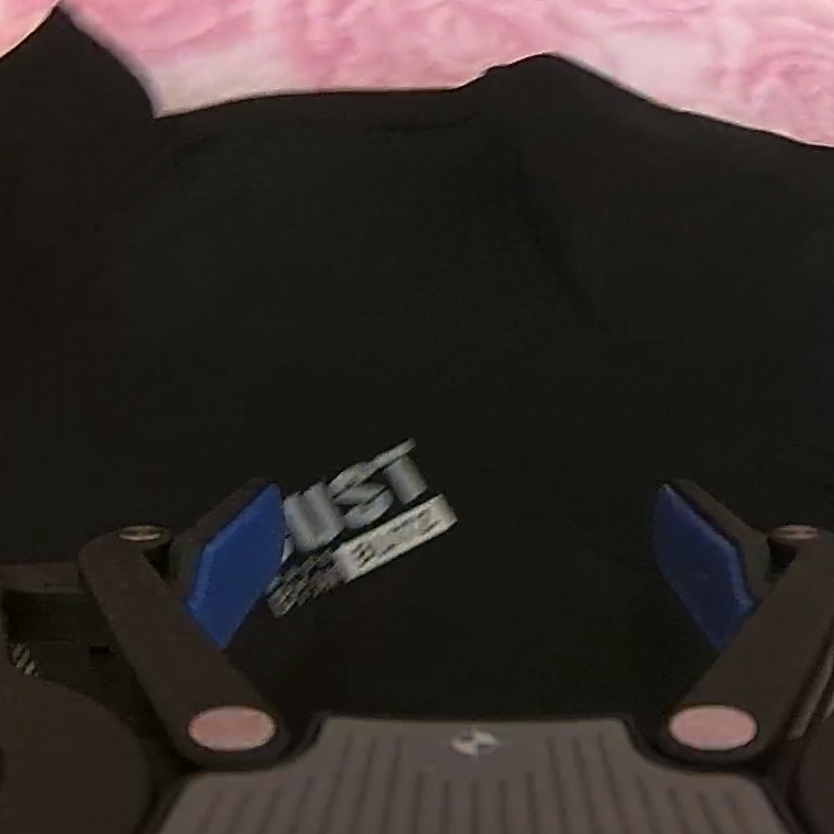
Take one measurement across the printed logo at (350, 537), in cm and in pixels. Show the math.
True size ≈ 2.9 cm
Edges: (323, 482), (367, 571)
Size in the image = √((367 − 323)² + (571 − 482)²) = 99 px
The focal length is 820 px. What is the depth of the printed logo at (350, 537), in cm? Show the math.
Distance from the camera = focal length × true size / size in the image = 820 × 2.9 / 99 = 24.0 cm
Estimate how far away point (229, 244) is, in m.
0.274
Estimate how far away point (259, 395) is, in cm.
24.9
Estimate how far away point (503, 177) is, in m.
0.292
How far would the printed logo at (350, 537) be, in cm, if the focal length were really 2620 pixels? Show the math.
Distance from the camera = focal length × true size / size in the image = 2620 × 2.9 / 99 = 76.7 cm
